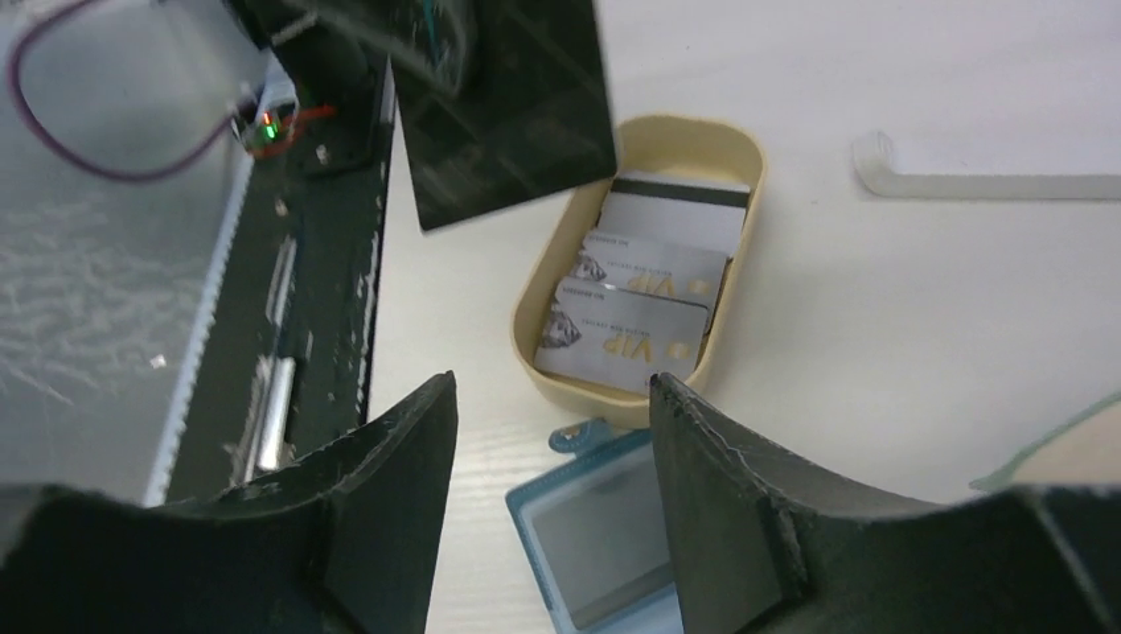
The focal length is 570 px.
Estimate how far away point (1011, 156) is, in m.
0.317
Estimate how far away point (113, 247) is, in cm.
43.7
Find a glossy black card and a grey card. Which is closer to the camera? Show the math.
Glossy black card: pixel (508, 144), depth ≈ 13.8 cm
Grey card: pixel (620, 336), depth ≈ 31.0 cm
Depths: 13.8 < 31.0
Closer to the camera: glossy black card
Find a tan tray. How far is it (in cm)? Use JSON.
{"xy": [678, 145], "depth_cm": 35.6}
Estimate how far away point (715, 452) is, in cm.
9.1
